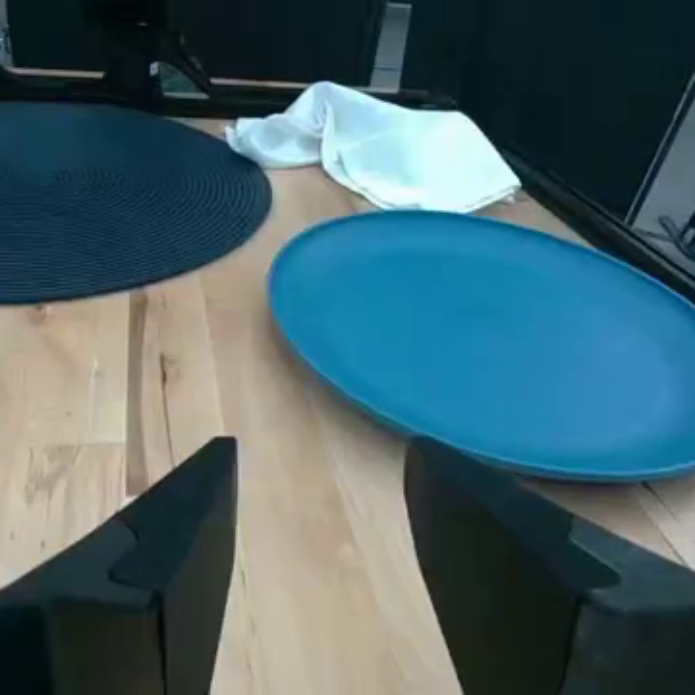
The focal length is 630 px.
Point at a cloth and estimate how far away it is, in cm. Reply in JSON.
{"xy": [414, 157], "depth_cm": 55.8}
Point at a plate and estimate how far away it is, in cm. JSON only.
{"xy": [495, 336], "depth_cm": 36.8}
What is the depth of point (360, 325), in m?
0.36
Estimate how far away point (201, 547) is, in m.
0.07
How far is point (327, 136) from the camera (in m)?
0.59
